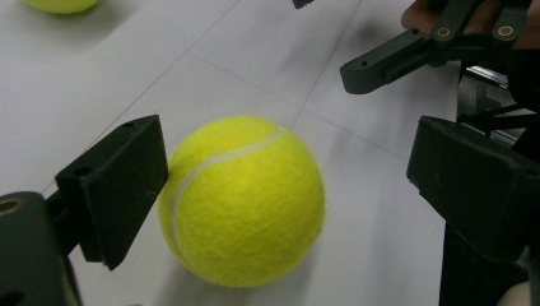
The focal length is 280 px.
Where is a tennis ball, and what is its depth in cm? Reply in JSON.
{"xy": [241, 200], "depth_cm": 8.2}
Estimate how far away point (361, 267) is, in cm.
14.4
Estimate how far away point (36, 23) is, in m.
0.186
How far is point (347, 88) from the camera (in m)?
0.155
